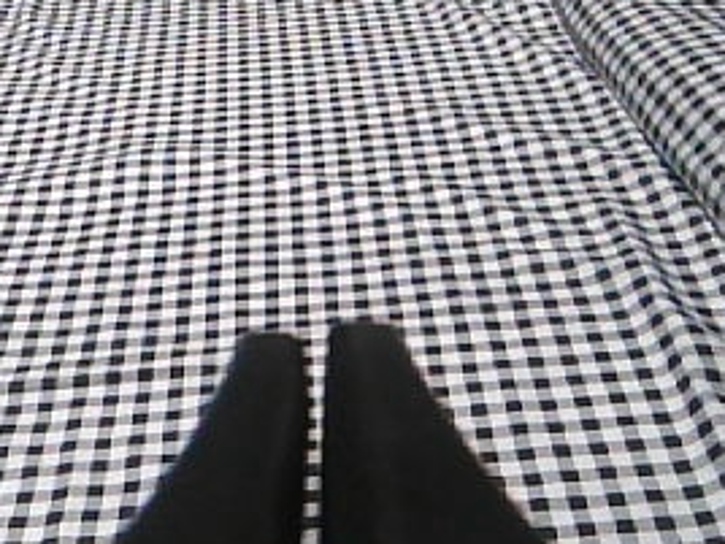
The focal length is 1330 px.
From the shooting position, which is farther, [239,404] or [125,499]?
[125,499]

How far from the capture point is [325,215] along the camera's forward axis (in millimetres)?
1020

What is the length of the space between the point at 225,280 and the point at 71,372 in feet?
0.435

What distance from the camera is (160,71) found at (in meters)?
1.266

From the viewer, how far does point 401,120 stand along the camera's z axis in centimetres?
113.7

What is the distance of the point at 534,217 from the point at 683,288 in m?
0.132

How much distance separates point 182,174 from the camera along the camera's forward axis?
1.093 metres

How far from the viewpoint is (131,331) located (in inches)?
36.07

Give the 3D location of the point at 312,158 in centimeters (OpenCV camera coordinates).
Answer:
(-4.1, -9.2, 109.6)

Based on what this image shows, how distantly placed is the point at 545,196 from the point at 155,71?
1.450 ft

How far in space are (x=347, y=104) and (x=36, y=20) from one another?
0.431 metres

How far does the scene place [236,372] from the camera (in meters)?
0.111

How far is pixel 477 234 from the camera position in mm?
978

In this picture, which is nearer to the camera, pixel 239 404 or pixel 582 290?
pixel 239 404

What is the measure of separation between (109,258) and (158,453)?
0.742ft

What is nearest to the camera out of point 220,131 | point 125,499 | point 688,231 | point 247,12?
point 125,499

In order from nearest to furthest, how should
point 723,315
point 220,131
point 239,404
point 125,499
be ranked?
point 239,404, point 125,499, point 723,315, point 220,131

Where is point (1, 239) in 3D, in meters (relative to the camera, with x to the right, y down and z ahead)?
(-0.279, -0.025, 1.031)

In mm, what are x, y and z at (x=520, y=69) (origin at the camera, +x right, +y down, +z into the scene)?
(142, -182, 1195)

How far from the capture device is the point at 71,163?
1125 millimetres

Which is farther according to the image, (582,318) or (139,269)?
(139,269)

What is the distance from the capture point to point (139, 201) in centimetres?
106.0

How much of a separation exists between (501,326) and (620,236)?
0.129m
